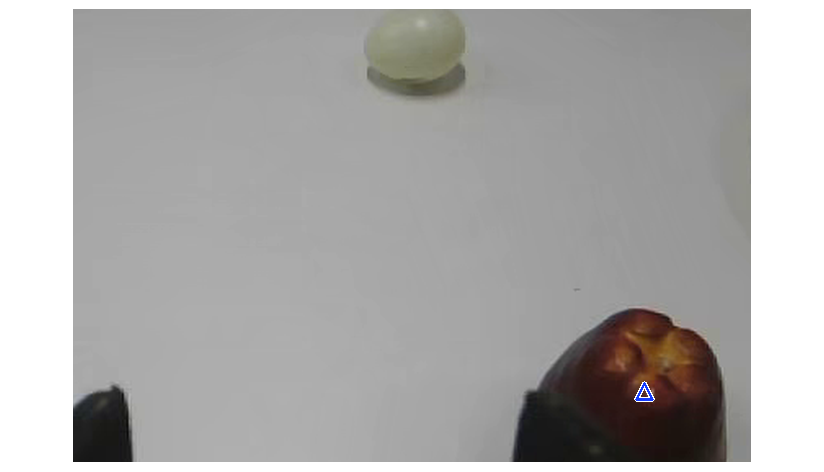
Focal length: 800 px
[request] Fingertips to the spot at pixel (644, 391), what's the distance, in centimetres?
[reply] about 19.8 cm
